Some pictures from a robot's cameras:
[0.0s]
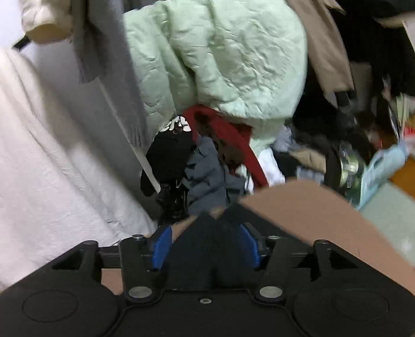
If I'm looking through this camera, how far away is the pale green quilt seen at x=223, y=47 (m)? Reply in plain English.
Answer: The range from the camera to the pale green quilt seen at x=223, y=47 is 0.494 metres.
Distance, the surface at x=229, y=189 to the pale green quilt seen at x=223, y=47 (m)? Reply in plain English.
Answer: distance from the surface at x=229, y=189 to the pale green quilt seen at x=223, y=47 is roughly 0.359 metres
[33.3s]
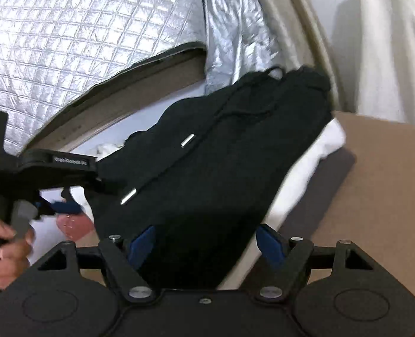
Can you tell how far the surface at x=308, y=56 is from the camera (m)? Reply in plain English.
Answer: The distance from the camera to the surface at x=308, y=56 is 0.929 metres.
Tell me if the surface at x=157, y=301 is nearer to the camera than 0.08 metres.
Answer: Yes.
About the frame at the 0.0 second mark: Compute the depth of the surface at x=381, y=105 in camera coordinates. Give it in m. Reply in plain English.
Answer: The camera is separated from the surface at x=381, y=105 by 0.896 metres.
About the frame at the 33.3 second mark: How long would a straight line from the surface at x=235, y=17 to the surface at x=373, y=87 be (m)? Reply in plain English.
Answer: Straight-line distance, the surface at x=235, y=17 to the surface at x=373, y=87: 0.688 metres.
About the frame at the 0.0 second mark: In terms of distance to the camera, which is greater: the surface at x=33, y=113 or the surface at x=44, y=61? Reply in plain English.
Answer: When the surface at x=33, y=113 and the surface at x=44, y=61 are compared by camera distance, the farther is the surface at x=44, y=61.
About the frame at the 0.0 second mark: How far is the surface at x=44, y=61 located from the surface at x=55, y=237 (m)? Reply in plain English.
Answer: The direct distance between the surface at x=44, y=61 and the surface at x=55, y=237 works out to 0.502 metres.
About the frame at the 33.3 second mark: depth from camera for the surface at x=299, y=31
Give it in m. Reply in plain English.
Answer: Looking through the camera, the surface at x=299, y=31 is about 0.878 metres away.
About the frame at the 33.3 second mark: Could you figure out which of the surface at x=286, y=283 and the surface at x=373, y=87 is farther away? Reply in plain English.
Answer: Looking at the surface at x=286, y=283 and the surface at x=373, y=87, the one further back is the surface at x=373, y=87.
